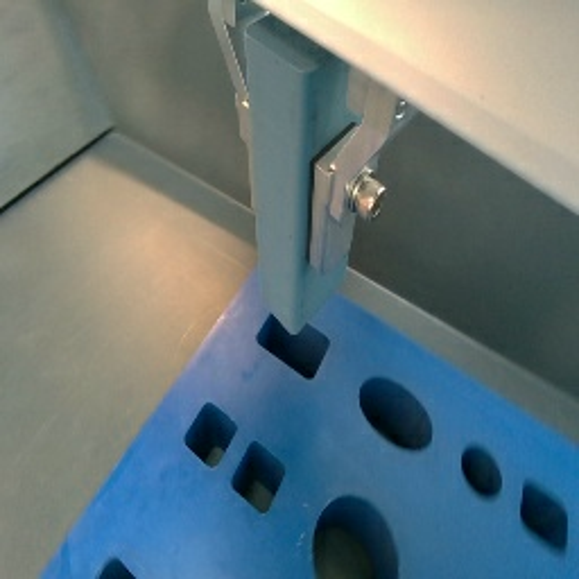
[request] Please tell me the depth of the spot at pixel [177, 331] as seen from the camera.
[reply] 0.291 m.
[request] What is the depth value of the spot at pixel [263, 211]?
[reply] 0.145 m.
[request] The spot at pixel [195, 519] — depth?
[reply] 0.177 m.
[request] Camera-to-spot at pixel [256, 175] range?
[reply] 0.136 m.
[request] Depth to the spot at pixel [191, 39], please.
[reply] 0.325 m.
[request] Where along the depth axis is the spot at pixel [50, 188], counting from the camera?
[reply] 0.368 m.
[request] Is the spot at pixel [66, 358] more than 0.4 m from where the picture was taken? (Y/N)
[reply] N.
